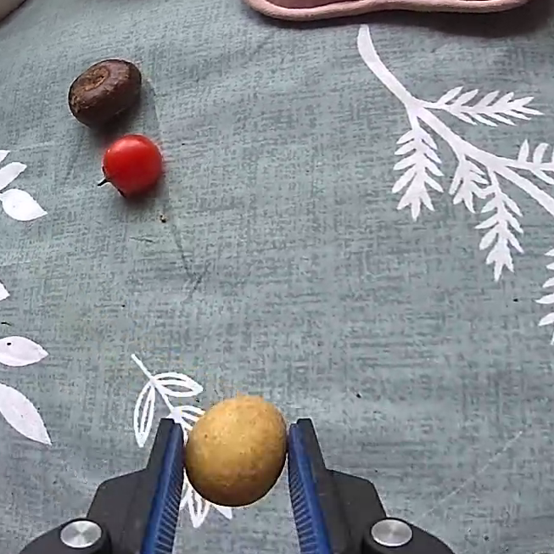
1. How much jaw opening does the cherry tomato at column 133, row 164 require? Roughly is fine.
29 mm
2. depth of the small yellow-brown longan at column 235, row 448
Roughly is fine.
117 mm
3. How far into the scene is the cherry tomato at column 133, row 164, counting from the camera? Roughly is fine.
234 mm
